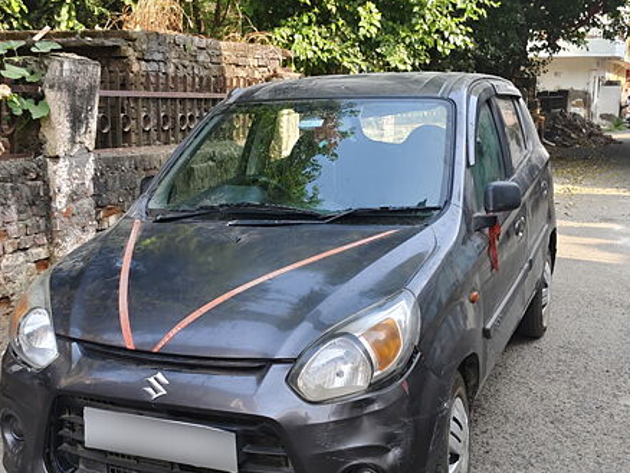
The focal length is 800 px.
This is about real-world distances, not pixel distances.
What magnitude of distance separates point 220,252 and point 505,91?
8.41 ft

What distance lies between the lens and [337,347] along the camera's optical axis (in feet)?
8.33

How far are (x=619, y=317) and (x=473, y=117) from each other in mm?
2798

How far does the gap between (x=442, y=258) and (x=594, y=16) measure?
848 inches

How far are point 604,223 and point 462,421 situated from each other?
7.99 m

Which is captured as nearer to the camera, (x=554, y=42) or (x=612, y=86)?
(x=554, y=42)

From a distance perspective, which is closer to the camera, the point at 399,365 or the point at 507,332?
the point at 399,365

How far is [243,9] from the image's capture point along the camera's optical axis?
11.5 meters

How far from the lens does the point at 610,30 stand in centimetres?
2384

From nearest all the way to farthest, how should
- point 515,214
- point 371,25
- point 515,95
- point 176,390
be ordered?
point 176,390, point 515,214, point 515,95, point 371,25

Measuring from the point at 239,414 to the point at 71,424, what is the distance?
0.69 metres

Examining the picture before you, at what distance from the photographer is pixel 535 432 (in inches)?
155

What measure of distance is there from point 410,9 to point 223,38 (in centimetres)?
274

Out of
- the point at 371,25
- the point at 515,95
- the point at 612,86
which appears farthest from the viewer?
the point at 612,86

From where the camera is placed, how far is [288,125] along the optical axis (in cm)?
401

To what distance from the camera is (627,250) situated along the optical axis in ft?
27.7

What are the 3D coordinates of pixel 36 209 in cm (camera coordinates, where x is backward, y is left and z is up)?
(-599, 210, 21)

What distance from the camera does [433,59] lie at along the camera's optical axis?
609 inches

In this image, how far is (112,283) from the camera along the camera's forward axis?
2.96 m

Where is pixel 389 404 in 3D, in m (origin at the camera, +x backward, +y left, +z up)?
(-2.51, -0.23, -0.53)

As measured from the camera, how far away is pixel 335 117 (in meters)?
3.94

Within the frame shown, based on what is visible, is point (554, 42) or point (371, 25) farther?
point (554, 42)

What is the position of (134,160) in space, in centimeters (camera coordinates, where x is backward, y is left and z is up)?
(-703, 159, 67)
